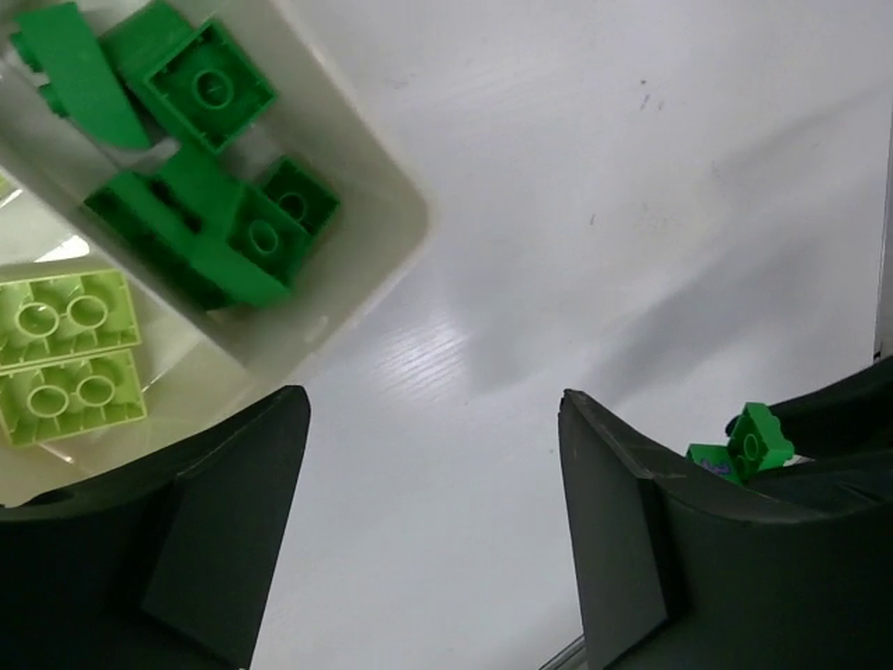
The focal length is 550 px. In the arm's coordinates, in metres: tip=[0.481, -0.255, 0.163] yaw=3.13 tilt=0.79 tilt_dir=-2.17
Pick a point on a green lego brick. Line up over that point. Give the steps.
Green lego brick: at (76, 397)
Going straight down, the gripper lands at: (293, 308)
Gap right in the image ≈ -0.094 m
Gap up in the image ≈ -0.023 m
Image right, in the arm's axes = (cos(yaw), sin(yaw)) = (cos(3.13), sin(3.13)) = (-1.000, 0.012)
Image up, in the arm's axes = (-sin(yaw), cos(yaw)) = (-0.012, -1.000)
Move = gap right · image right + gap up · image up = -0.094 · (-1.000, 0.012) + (-0.023) · (-0.012, -1.000) = (0.094, 0.022) m
Goal = tip + move = (0.481, -0.255) + (0.094, 0.022) = (0.575, -0.233) m
Distance to move = √(0.094² + 0.022²) = 0.097 m
Lined up before moving (within 0.02 m)? 0.097 ≥ 0.02, so no
